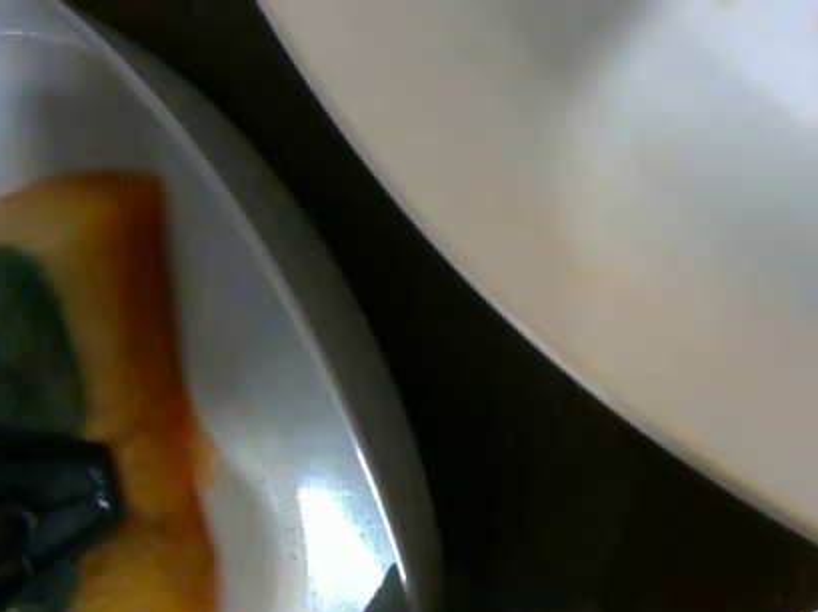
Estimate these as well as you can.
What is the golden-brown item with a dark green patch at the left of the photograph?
A bread-like food item
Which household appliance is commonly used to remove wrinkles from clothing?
An iron
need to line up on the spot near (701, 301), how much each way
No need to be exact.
The gripper is lined up with the spot near (701, 301) once it moves 2 centimeters to the right and 5 centimeters up.
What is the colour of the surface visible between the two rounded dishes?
The surface is a very dark brown or black.
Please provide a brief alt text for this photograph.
Close-up of two pale dishes, one holding food
